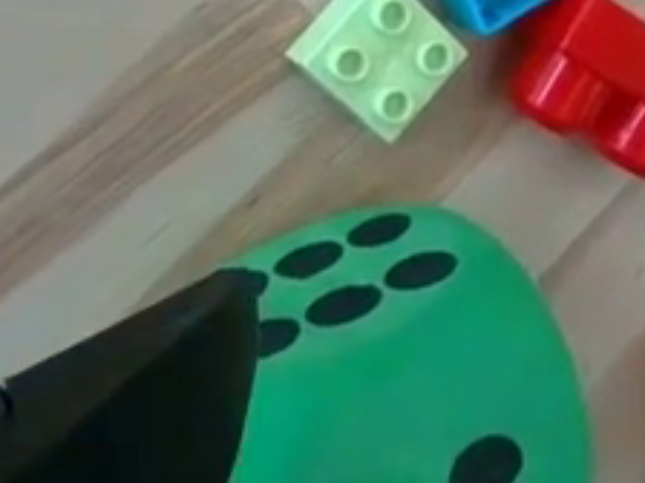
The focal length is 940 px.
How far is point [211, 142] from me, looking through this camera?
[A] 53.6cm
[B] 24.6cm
[B]
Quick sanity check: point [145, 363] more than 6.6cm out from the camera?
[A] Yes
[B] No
[A]
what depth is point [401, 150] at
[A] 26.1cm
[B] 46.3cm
[A]
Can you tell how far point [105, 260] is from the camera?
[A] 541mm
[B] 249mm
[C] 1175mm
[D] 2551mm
[B]
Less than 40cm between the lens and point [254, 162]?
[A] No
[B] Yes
[B]
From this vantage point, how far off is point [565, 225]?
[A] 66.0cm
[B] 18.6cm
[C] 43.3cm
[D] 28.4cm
[D]
